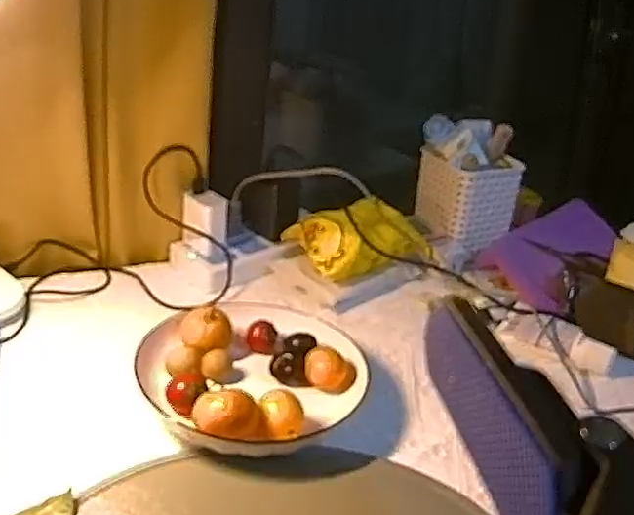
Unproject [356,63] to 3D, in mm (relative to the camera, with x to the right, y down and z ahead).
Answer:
(56, -252, 760)

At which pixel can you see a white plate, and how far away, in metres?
[150,388], 0.417 metres

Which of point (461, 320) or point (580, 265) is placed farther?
point (580, 265)

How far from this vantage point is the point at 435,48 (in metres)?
0.853

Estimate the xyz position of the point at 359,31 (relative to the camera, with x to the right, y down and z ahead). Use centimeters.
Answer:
(6.1, -28.8, 73.7)

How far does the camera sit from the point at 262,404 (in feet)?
1.314

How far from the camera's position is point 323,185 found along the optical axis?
25.45 inches

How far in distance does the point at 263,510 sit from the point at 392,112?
63.1cm

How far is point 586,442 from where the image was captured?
8.4 cm

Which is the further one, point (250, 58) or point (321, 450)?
point (250, 58)

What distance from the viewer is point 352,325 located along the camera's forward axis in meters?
0.563

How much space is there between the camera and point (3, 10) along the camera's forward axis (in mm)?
395

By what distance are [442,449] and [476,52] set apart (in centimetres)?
70.3

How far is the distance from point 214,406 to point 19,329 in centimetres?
21.1

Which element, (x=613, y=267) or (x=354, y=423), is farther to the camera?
(x=613, y=267)

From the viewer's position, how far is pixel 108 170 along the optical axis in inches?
21.24

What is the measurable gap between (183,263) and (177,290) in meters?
0.033

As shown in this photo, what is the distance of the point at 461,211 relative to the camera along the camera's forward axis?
2.143 feet
